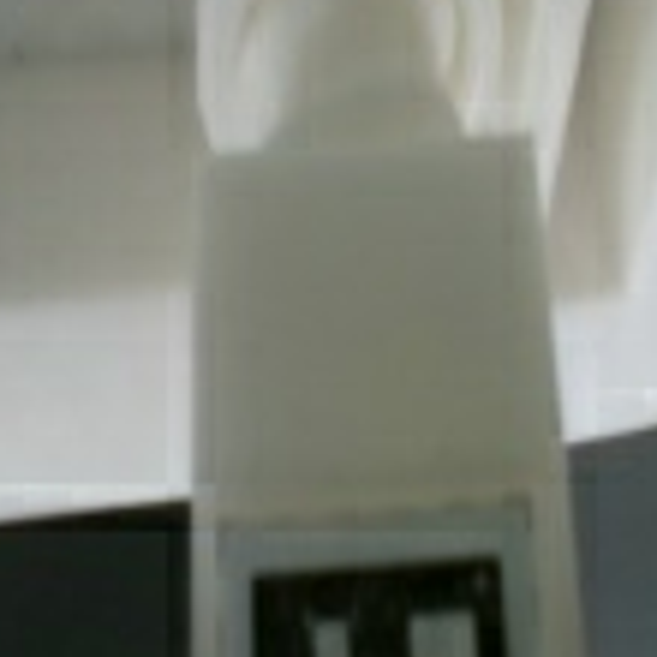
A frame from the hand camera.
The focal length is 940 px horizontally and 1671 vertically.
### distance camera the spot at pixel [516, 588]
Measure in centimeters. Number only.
7.7

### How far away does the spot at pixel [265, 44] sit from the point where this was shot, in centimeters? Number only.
9.8

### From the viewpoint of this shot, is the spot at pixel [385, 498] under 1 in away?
No

